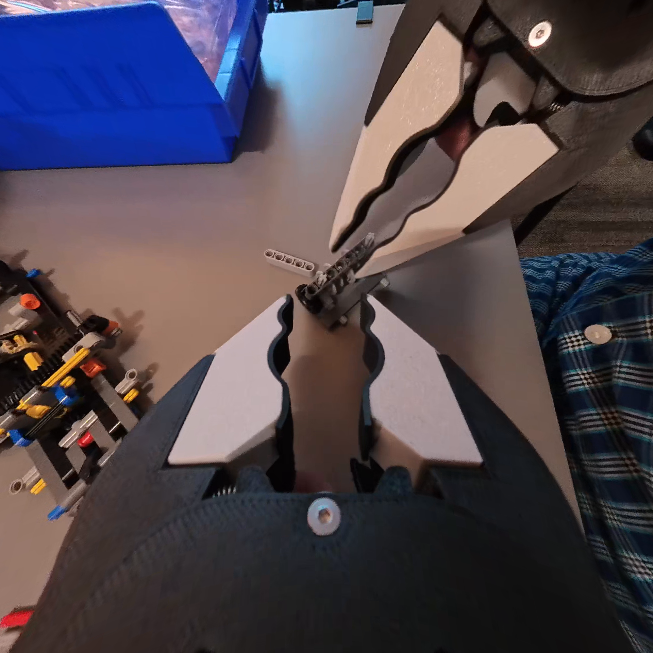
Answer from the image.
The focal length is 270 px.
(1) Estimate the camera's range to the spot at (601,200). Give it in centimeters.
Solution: I'd say 111.9 centimeters.
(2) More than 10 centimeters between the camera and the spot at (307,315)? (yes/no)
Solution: Yes.
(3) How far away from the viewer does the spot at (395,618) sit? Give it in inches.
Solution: Maybe 1.5 inches.
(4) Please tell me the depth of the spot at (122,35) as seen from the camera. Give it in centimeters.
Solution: 15.9 centimeters or so.
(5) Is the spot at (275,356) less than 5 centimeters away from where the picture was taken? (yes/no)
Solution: No.
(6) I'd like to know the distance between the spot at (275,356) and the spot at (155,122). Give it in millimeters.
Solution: It comes to 232 millimeters.
